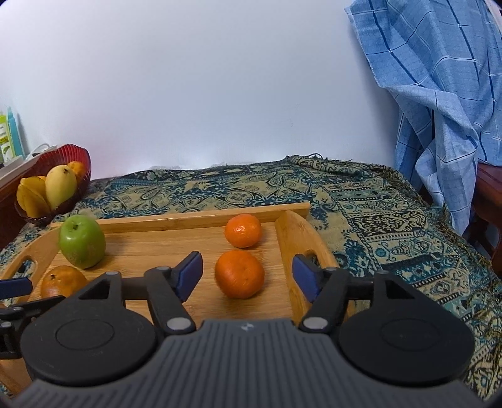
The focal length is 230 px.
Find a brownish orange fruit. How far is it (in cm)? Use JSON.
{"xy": [239, 274], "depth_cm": 17.3}
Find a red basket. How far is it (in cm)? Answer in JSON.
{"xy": [66, 153], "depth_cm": 44.0}
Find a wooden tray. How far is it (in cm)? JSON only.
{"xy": [140, 244], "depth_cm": 25.3}
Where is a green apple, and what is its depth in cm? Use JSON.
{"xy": [82, 244], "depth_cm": 19.8}
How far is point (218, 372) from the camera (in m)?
0.040
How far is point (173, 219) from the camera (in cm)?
27.0
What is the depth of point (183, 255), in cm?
23.4
